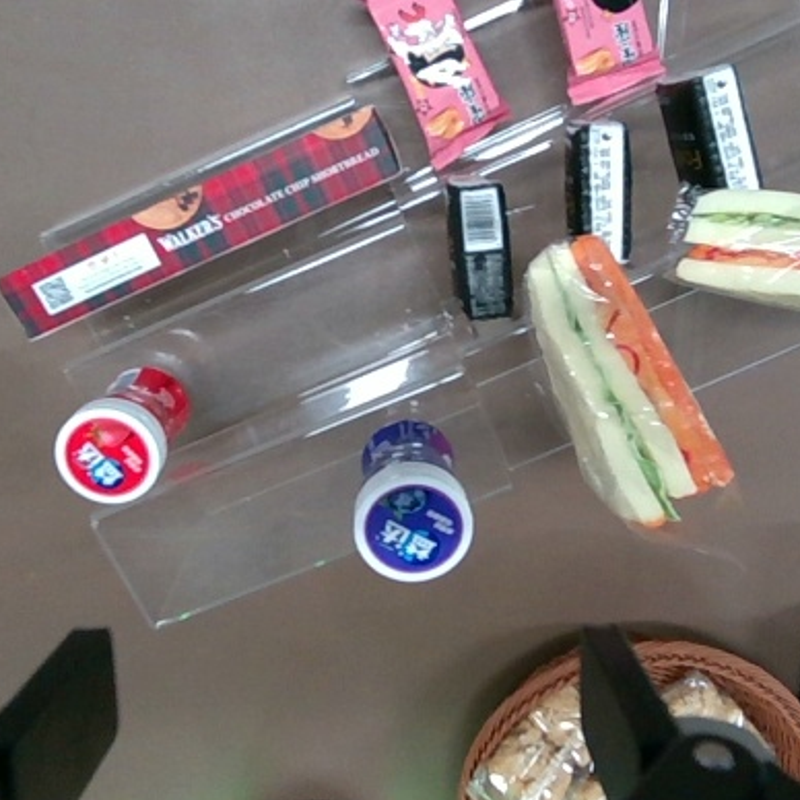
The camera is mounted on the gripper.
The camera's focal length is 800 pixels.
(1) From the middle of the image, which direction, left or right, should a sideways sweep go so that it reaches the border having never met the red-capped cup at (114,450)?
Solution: Right.
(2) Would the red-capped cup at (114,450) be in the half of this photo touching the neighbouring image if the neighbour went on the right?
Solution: No.
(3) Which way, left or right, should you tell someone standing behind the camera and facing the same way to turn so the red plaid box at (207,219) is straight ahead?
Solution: Left.
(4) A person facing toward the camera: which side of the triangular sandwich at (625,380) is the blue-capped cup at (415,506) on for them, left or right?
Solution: Right.
